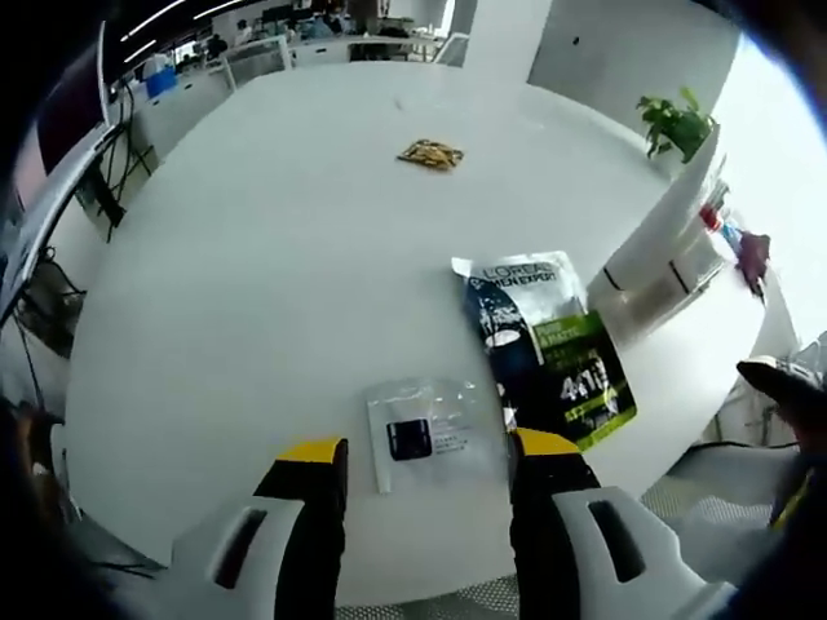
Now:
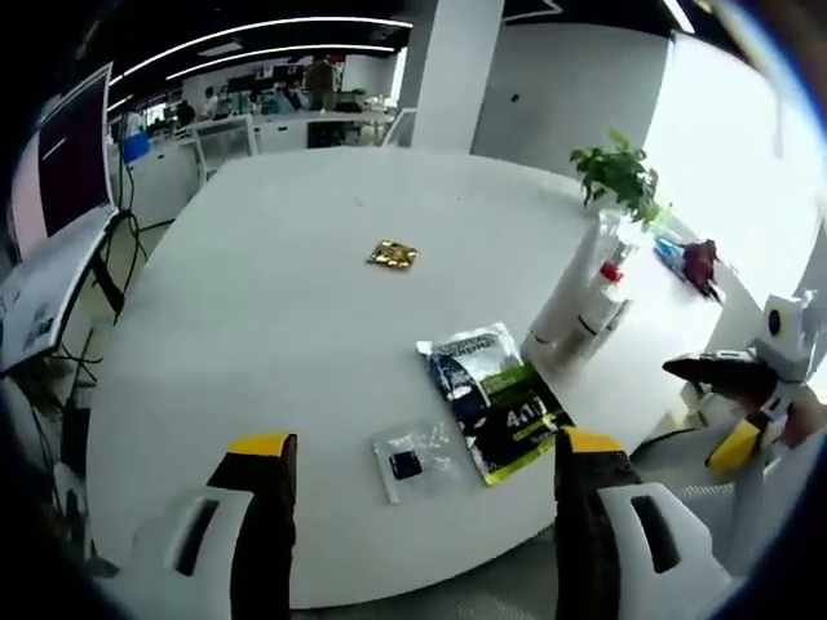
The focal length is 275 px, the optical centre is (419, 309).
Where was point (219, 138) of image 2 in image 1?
[251, 63]
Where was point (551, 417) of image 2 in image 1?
[612, 394]
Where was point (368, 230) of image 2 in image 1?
[405, 129]
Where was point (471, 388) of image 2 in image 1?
[520, 333]
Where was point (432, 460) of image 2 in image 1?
[449, 437]
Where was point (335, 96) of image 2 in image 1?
[380, 22]
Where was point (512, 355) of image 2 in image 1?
[575, 298]
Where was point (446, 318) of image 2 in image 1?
[494, 234]
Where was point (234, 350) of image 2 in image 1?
[214, 260]
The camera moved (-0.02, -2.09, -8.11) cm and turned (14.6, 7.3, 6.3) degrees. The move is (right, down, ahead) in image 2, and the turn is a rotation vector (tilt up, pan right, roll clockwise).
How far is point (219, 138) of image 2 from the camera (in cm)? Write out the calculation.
Match in image 1: (251, 63)
Lens distortion: too large to triangulate
Estimated depth ≈ 117.1 cm
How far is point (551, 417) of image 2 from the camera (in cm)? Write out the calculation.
Match in image 1: (612, 394)
Lens distortion: too large to triangulate
Estimated depth ≈ 24.3 cm
